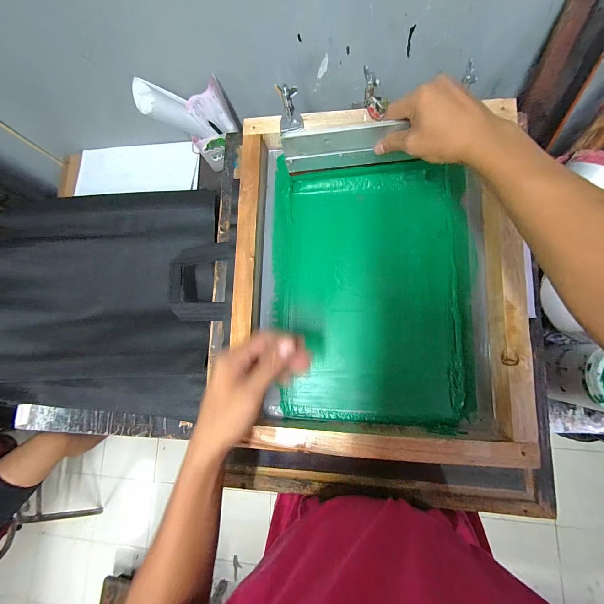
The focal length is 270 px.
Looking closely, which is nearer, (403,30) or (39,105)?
(403,30)

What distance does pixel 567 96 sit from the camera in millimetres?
441

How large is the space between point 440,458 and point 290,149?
452 mm

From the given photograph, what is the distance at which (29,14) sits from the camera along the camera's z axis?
2.029 feet

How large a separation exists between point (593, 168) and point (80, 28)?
119.8 centimetres

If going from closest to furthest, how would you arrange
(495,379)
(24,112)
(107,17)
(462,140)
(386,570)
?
(386,570) → (462,140) → (495,379) → (24,112) → (107,17)

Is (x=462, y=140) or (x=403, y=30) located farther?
(x=403, y=30)

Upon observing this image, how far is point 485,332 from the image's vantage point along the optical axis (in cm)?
39.1

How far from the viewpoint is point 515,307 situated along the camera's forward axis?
356 millimetres

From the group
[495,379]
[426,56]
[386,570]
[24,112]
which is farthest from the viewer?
[24,112]

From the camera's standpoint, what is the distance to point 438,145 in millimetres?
290

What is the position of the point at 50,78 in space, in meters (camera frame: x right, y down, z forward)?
(-0.651, -0.577, 0.687)

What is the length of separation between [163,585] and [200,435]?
152 mm

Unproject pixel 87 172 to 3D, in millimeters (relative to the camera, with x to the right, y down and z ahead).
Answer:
(-556, -337, 690)

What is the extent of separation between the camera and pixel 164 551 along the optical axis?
258 mm

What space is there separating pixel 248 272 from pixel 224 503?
2.594 ft

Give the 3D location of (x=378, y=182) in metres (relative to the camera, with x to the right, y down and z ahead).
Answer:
(0.124, -0.195, 0.433)

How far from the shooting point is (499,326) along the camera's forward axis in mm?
365

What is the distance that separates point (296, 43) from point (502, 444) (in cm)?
67.2

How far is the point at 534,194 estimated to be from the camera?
238mm

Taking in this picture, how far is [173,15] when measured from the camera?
833 mm

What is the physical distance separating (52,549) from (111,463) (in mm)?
590

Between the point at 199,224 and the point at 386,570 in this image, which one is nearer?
the point at 386,570
